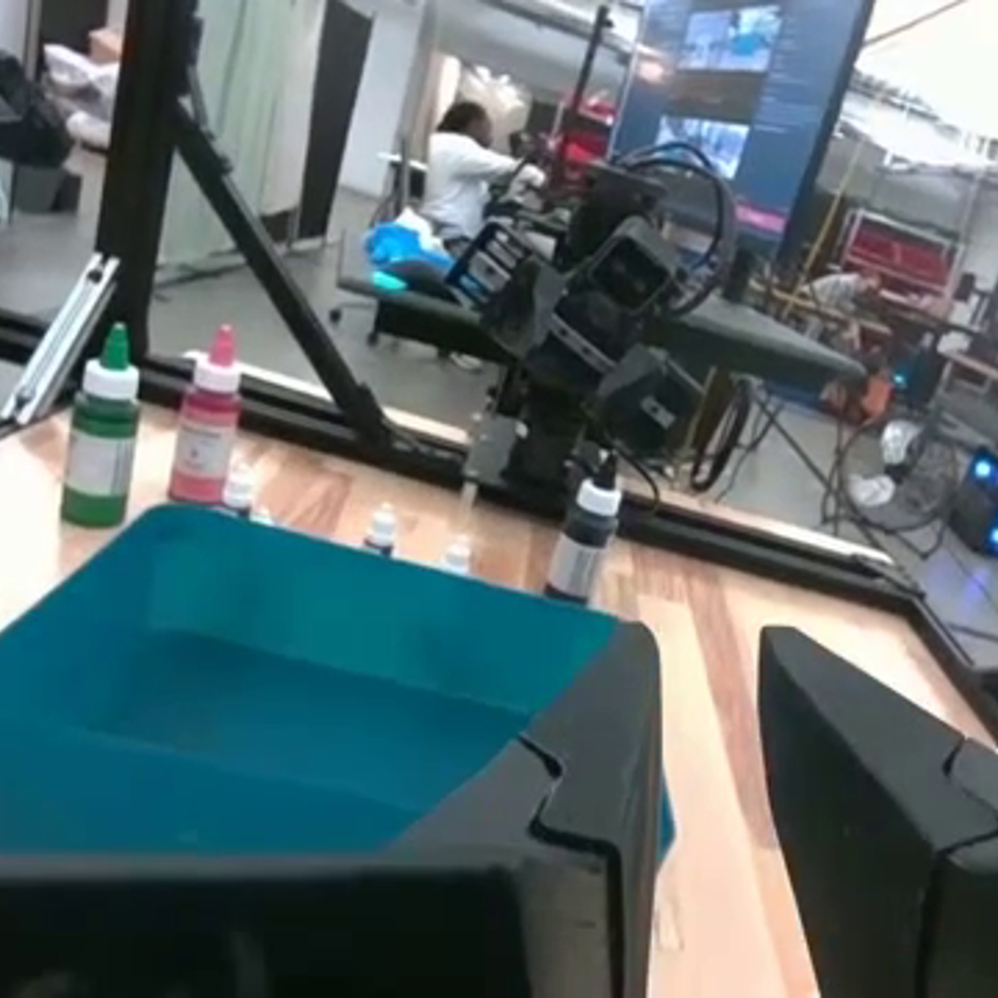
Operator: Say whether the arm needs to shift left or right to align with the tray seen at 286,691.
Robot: left
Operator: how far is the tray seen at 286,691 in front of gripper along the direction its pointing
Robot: roughly 28.7 cm
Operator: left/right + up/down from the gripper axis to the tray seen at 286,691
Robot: left 17.6 cm; down 18.7 cm
